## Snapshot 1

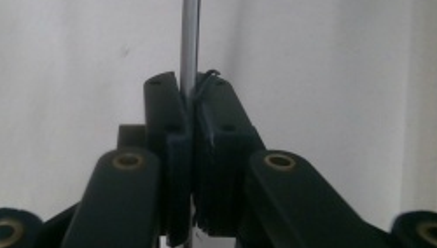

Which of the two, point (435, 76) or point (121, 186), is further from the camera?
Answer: point (435, 76)
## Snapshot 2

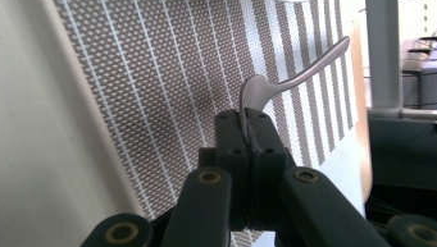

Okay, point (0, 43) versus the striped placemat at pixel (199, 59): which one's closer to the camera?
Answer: point (0, 43)
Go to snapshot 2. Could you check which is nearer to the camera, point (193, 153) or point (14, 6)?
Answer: point (14, 6)
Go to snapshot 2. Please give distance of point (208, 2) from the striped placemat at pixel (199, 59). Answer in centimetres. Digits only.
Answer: 2.8
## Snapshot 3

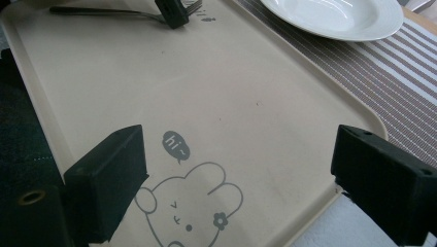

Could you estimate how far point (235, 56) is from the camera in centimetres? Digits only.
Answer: 26.7
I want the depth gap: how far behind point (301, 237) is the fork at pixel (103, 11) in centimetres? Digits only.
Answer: 11.8
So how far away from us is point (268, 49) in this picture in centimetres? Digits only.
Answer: 27.9
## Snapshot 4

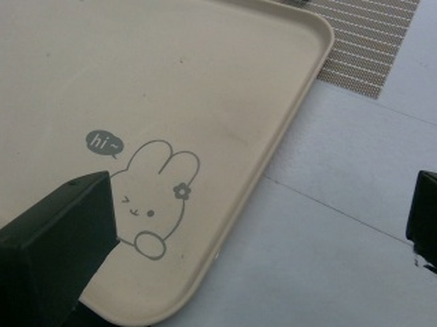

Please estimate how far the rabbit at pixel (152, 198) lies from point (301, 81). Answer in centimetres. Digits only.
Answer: 14.1
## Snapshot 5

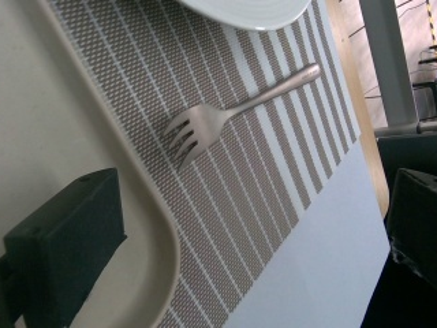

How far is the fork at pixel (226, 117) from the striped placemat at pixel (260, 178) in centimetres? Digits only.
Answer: 5.0
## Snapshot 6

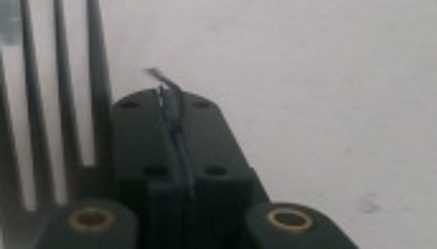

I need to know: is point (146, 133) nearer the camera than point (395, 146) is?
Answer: Yes.
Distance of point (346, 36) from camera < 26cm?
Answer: Yes.
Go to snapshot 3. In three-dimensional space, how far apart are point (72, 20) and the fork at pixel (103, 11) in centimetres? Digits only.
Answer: 3.9
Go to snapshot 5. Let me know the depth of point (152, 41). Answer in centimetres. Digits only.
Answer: 14.3
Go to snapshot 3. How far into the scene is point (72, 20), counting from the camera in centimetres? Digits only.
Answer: 27.3
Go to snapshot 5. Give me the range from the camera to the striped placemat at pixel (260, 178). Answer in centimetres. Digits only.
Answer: 19.7
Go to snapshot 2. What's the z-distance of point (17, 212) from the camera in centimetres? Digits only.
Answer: 8.2
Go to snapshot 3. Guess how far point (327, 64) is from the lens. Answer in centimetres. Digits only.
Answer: 28.1
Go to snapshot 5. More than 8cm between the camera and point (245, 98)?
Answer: Yes.
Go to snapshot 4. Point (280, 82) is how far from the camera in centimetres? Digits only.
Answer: 22.9
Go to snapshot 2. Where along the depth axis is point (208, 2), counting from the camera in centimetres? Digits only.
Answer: 13.1
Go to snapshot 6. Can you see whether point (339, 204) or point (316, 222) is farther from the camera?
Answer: point (339, 204)
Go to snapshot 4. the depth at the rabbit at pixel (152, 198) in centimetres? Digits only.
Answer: 19.4
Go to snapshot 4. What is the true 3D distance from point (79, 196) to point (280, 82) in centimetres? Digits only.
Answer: 18.9
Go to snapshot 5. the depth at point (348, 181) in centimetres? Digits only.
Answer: 29.3
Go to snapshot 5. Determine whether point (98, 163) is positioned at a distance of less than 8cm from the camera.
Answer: No.
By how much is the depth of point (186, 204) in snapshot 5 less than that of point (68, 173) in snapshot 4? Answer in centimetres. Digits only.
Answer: 5.6
